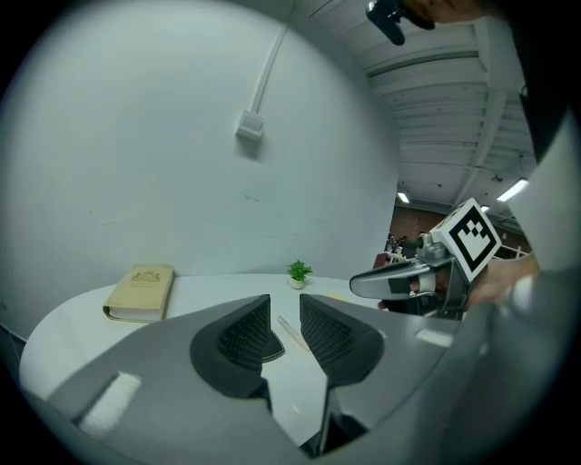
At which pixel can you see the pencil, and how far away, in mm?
(290, 334), 302 mm

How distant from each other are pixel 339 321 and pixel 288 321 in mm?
356

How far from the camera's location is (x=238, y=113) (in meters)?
0.402

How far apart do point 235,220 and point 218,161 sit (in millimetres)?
224

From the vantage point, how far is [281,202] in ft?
1.973

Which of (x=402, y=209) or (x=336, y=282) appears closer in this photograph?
(x=336, y=282)

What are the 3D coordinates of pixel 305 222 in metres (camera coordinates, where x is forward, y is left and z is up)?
(0.709, -0.096, 0.040)

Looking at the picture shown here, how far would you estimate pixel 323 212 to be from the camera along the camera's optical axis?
77.3 cm

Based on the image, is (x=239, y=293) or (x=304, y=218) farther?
(x=304, y=218)

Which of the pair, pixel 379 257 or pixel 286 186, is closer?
pixel 286 186

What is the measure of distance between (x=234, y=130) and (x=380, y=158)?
4.482ft

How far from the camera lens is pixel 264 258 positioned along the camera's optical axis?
61.4 cm

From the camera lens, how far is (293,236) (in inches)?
26.97

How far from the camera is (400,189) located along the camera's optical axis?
12.840ft

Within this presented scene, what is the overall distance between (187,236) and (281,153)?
49.9 centimetres

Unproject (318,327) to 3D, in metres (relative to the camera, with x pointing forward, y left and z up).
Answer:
(0.083, -0.022, -0.068)

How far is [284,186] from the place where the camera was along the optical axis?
591 millimetres

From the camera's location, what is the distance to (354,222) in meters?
1.014
